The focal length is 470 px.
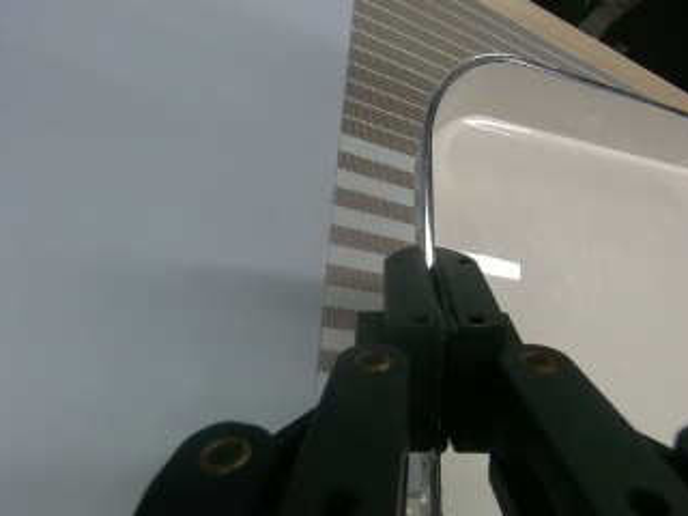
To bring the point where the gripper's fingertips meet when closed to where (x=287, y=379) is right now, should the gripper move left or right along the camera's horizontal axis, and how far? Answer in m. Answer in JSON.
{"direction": "left", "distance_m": 0.046}

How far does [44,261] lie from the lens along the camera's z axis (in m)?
0.201

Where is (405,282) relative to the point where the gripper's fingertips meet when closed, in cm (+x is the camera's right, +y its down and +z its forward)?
(-0.6, -0.3, -1.9)

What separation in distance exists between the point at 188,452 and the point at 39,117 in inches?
8.20

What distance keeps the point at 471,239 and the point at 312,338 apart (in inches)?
4.21

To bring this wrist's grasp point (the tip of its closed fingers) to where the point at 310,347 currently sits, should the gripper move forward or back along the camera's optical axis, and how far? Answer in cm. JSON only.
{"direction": "forward", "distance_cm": 12.6}

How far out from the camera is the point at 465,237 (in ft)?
0.547

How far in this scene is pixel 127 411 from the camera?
0.202 m

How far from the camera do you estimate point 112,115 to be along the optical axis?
22.5 centimetres

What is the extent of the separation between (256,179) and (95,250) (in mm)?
81

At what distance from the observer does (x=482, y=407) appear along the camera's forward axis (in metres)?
0.080

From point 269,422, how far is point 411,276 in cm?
15.5

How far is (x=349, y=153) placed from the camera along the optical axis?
273mm

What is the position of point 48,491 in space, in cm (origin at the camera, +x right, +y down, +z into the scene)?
(-11.2, 8.9, 18.6)

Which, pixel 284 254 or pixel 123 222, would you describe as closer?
pixel 123 222

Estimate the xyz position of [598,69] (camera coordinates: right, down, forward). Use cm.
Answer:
(23.1, -17.1, 40.2)

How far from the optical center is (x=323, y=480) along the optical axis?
0.052m

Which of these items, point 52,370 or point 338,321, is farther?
point 338,321

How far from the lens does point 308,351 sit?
23.8cm

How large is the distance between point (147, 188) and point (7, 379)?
0.310 feet

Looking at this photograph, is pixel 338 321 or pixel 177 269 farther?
pixel 338 321

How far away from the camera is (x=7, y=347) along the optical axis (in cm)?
19.1

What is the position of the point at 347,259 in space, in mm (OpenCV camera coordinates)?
(2, 1, 258)

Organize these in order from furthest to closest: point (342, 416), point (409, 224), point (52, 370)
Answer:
point (409, 224), point (52, 370), point (342, 416)

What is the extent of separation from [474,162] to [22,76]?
197 mm

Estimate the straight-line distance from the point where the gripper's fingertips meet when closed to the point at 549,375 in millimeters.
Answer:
48

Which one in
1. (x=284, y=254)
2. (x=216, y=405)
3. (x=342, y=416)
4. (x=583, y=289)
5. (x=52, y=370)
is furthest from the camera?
(x=284, y=254)
